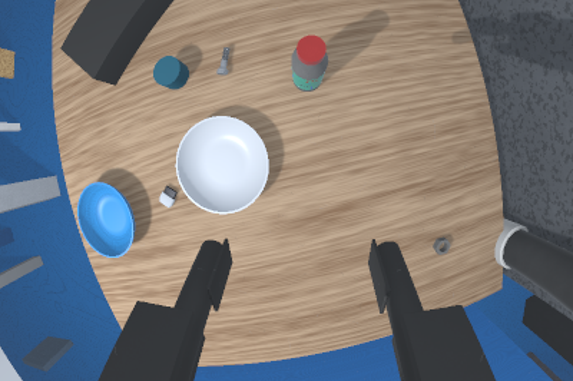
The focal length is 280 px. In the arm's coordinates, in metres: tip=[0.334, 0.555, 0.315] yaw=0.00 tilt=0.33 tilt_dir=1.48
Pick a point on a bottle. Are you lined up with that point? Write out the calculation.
Bottle: pixel (310, 56)
Spot straight below the gripper: (298, 173)
Offset right in the picture ≈ 0.011 m
Offset up in the picture ≈ 0.133 m
Picture right, in the arm's axes = (cos(yaw), sin(yaw)) = (cos(0.00), sin(0.00)) = (1.000, 0.000)
Picture up, in the arm's axes = (-sin(yaw), cos(yaw)) = (0.000, 1.000)
Move = offset right · picture right + offset up · picture up = 0.011 · (1.000, 0.000) + 0.133 · (0.000, 1.000) = (0.011, 0.133) m
New position = tip + move = (0.334, 0.555) + (0.011, 0.133) = (0.345, 0.688) m
Distance to move = √(0.011² + 0.133²) = 0.133 m
Lined up (within 0.02 m)? 0.133 ≥ 0.02, so no
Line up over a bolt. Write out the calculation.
Bolt: pixel (224, 62)
Spot straight below the gripper: (298, 173)
Offset right in the picture ≈ -0.112 m
Offset up in the picture ≈ 0.166 m
Picture right, in the arm's axes = (cos(yaw), sin(yaw)) = (cos(0.00), sin(0.00)) = (1.000, 0.000)
Picture up, in the arm's axes = (-sin(yaw), cos(yaw)) = (0.000, 1.000)
Move = offset right · picture right + offset up · picture up = -0.112 · (1.000, 0.000) + 0.166 · (0.000, 1.000) = (-0.112, 0.166) m
New position = tip + move = (0.334, 0.555) + (-0.112, 0.166) = (0.222, 0.721) m
Distance to move = √((-0.112)² + 0.166²) = 0.200 m
Lined up before the move (within 0.02 m)? 0.200 ≥ 0.02, so no
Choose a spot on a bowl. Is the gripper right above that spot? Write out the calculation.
Bowl: pixel (222, 165)
Spot straight below the gripper: (298, 173)
Offset right in the picture ≈ -0.113 m
Offset up in the picture ≈ 0.012 m
Picture right, in the arm's axes = (cos(yaw), sin(yaw)) = (cos(0.00), sin(0.00)) = (1.000, 0.000)
Picture up, in the arm's axes = (-sin(yaw), cos(yaw)) = (0.000, 1.000)
Move = offset right · picture right + offset up · picture up = -0.113 · (1.000, 0.000) + 0.012 · (0.000, 1.000) = (-0.113, 0.012) m
New position = tip + move = (0.334, 0.555) + (-0.113, 0.012) = (0.221, 0.567) m
Distance to move = √((-0.113)² + 0.012²) = 0.114 m
Lined up (within 0.02 m)? 0.114 ≥ 0.02, so no
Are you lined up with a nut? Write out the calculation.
Nut: pixel (444, 248)
Spot straight below the gripper: (298, 173)
Offset right in the picture ≈ 0.249 m
Offset up in the picture ≈ -0.128 m
Picture right, in the arm's axes = (cos(yaw), sin(yaw)) = (cos(0.00), sin(0.00)) = (1.000, 0.000)
Picture up, in the arm's axes = (-sin(yaw), cos(yaw)) = (0.000, 1.000)
Move = offset right · picture right + offset up · picture up = 0.249 · (1.000, 0.000) + (-0.128) · (0.000, 1.000) = (0.249, -0.128) m
New position = tip + move = (0.334, 0.555) + (0.249, -0.128) = (0.583, 0.427) m
Distance to move = √(0.249² + (-0.128)²) = 0.280 m
Lined up (within 0.02 m)? 0.280 ≥ 0.02, so no
